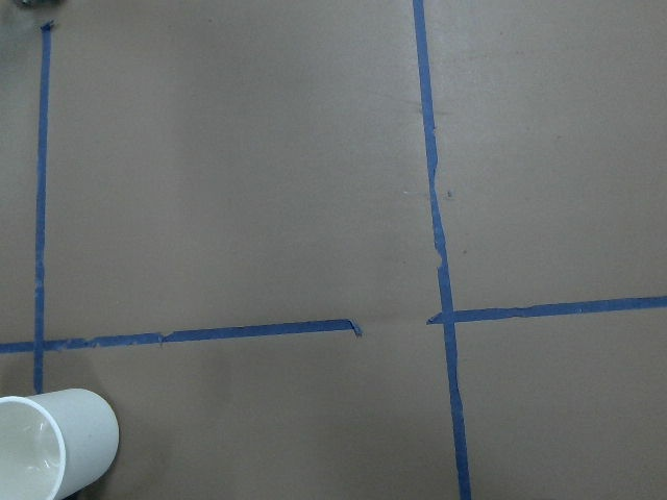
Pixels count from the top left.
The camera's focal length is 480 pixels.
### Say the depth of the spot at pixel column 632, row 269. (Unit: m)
0.417m

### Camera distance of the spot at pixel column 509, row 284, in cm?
42.7cm

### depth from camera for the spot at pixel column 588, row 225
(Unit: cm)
42.7cm

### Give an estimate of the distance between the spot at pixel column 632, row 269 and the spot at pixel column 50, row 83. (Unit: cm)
60.3cm

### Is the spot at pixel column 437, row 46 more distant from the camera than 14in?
yes

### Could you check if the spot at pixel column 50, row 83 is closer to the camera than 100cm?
yes

